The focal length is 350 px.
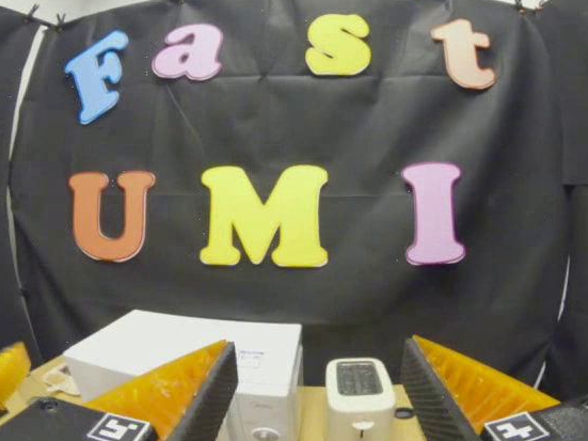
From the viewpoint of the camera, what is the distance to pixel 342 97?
0.903 m

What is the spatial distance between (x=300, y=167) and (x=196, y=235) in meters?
0.365

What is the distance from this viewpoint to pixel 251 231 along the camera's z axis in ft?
3.133

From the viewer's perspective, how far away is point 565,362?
721 mm

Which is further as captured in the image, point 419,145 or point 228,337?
point 419,145

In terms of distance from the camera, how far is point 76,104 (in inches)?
36.18

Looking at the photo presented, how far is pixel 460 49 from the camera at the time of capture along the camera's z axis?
839mm

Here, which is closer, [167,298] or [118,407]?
[118,407]

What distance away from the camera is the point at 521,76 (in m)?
0.803

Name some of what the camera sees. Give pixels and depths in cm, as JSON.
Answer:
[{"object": "closed microwave oven", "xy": [270, 392], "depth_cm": 45.2}]

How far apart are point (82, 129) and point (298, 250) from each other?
82.5cm

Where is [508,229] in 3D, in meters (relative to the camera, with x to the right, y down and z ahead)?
(0.610, 0.031, 0.841)

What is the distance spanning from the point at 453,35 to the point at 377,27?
24.5cm

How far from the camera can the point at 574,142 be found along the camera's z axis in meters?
0.726

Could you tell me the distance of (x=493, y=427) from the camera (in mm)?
63

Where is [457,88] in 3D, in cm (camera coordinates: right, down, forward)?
(47.9, -44.2, 85.8)

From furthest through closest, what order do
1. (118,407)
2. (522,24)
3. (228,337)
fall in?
(522,24) → (228,337) → (118,407)

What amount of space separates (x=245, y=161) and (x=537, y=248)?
2.963 ft
